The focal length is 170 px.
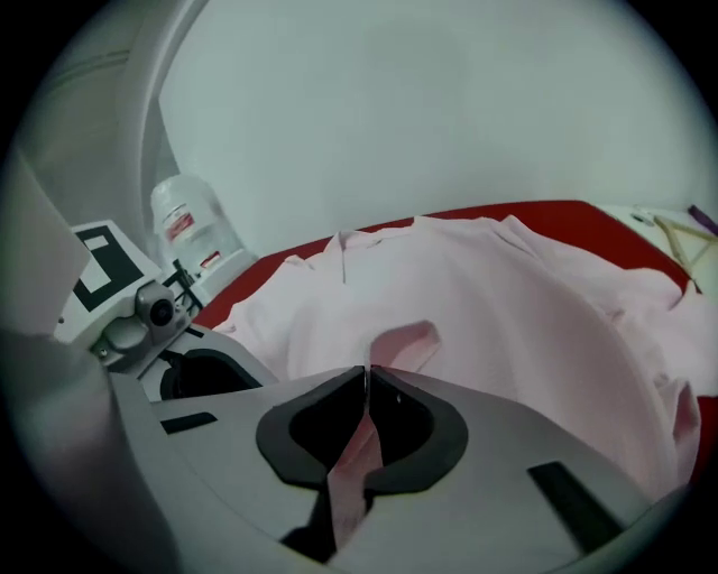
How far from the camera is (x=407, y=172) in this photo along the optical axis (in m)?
0.356

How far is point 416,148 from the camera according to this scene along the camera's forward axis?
315 millimetres

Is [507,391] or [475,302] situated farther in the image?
[475,302]

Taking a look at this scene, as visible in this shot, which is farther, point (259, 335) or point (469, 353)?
point (259, 335)

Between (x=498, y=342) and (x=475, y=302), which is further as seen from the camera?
(x=475, y=302)

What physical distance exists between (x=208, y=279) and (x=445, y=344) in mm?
825

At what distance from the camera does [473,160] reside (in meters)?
0.287

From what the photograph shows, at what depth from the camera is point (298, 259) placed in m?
0.370

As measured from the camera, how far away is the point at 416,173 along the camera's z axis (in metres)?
0.351

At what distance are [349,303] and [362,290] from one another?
0.084 ft

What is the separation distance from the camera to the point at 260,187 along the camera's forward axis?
19.98 inches

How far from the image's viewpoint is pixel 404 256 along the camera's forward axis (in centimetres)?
25.1

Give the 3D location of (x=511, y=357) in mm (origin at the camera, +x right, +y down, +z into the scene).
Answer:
(97, 49, 88)

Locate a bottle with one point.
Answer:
[189, 224]

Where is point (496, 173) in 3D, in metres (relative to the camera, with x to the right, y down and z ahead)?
(0.290, -0.249, 0.282)

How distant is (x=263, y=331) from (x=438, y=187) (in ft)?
1.496

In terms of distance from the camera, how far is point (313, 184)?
450mm

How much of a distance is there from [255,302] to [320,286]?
0.460ft
